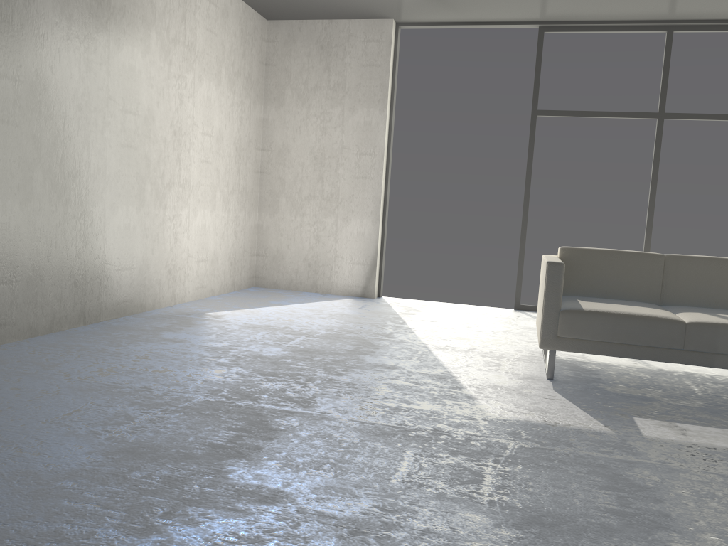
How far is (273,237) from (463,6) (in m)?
2.63

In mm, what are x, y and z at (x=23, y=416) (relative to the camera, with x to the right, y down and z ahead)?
(-1169, 491, 2162)

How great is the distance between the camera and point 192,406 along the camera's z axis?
2.39 m

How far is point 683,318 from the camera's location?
307cm

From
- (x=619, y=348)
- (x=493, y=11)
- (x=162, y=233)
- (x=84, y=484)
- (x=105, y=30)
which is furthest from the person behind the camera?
(x=493, y=11)

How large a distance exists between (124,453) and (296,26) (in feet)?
15.7

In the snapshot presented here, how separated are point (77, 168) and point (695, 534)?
3.39 metres

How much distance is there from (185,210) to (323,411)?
9.17 feet

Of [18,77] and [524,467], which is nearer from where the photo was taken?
[524,467]

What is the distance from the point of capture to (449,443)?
216 cm

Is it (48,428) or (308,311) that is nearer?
(48,428)

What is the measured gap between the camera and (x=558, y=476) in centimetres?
194

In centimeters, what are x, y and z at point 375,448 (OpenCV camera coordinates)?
(4, 58, 207)

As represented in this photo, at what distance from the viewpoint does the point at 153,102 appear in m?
4.23

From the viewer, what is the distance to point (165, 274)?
4.55 metres

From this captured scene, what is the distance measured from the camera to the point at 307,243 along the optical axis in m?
5.92

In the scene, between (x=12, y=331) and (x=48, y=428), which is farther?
(x=12, y=331)

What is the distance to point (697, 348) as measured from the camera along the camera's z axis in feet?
9.73

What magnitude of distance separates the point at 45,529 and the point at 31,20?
8.82 feet

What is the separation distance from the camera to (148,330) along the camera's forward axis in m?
3.71

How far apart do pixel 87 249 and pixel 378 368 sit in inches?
74.3

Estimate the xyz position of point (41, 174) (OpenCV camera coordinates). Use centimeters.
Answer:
(-169, -52, 331)

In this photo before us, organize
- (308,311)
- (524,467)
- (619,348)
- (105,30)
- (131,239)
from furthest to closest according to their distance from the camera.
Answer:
(308,311)
(131,239)
(105,30)
(619,348)
(524,467)
